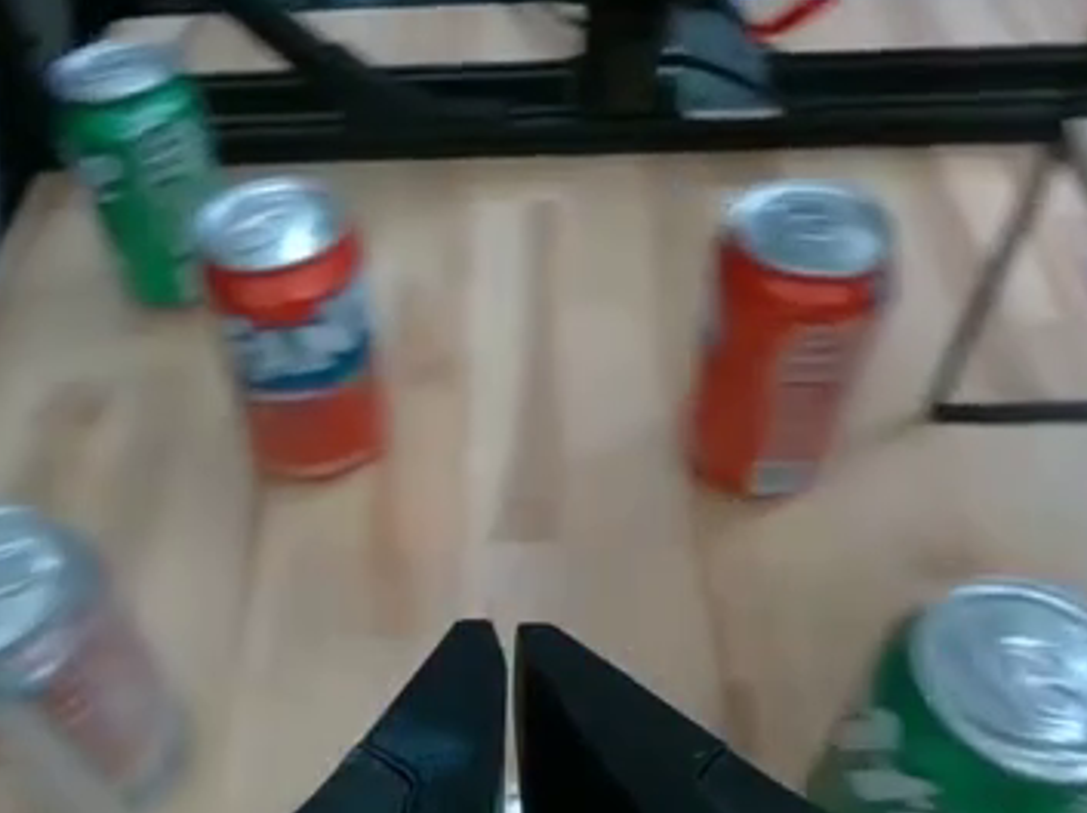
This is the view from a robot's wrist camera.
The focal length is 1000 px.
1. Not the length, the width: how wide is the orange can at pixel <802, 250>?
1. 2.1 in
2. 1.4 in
1
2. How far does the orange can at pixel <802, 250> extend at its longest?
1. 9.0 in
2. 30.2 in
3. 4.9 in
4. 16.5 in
3
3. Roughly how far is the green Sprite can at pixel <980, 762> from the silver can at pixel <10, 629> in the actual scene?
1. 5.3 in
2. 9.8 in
2
